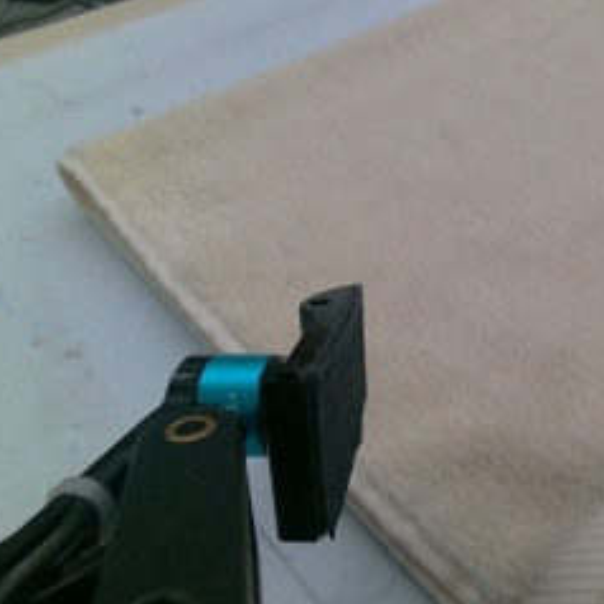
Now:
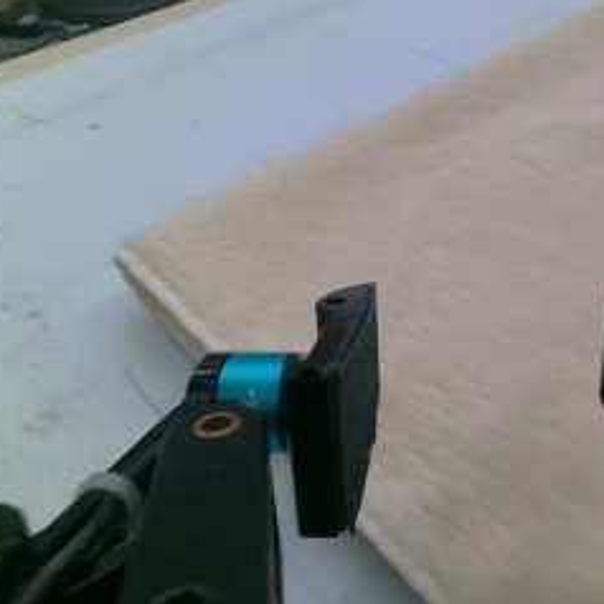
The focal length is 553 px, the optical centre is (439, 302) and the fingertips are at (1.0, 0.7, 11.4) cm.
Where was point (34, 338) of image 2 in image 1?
[72, 384]
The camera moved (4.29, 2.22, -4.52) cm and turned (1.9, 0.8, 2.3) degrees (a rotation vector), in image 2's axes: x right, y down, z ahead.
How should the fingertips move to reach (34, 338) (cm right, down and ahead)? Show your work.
Same point in image 1: (72, 384)
Lens distortion: small
Corrected for the turn = (72, 384) rotated by (-1.9, -0.8, -2.3) degrees = (63, 419)
Parallax in y = 419 − 338 = 81 px
Pixels from centre = 419 − 302 = 117 px
Depth = (focal length × move down − pixels from centre × move ahead) / parallax = (553 × 2.22 − 117 × (-4.52)) / 81 = (1227.66 − (-528.84)) / 81 = 1756.5 / 81 = 21.7 cm
Right of the camera ≈ -16.1 cm
Down from the camera ≈ 1.5 cm
Offset = (right, down, depth) − fingertips = (-16.1, 1.5, 21.7) − (1.0, 0.7, 11.4) = (-17.1, 0.8, 10.3) cm
Between the fingers? no
